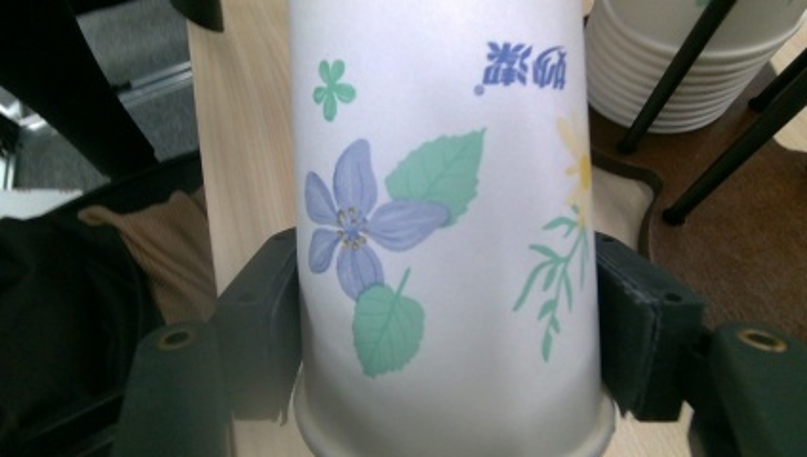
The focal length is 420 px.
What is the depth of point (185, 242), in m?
0.299
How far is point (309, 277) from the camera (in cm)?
6.1
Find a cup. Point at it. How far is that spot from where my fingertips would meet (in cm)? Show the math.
Where the fingertips would meet: pixel (435, 252), depth ~ 11.2 cm
Cup: pixel (448, 229), depth ~ 5.1 cm
Ahead = object depth - fingertip depth = 5.1 - 11.2 = -6.1 cm
Right of the fingertips ~ -0.3 cm
Down from the fingertips ~ -0.6 cm
Total distance = sqrt(ahead**2 + right**2 + down**2) = sqrt((-6.1)**2 + (-0.3)**2 + (-0.6)**2) = 6.1 cm
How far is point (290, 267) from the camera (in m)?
0.072
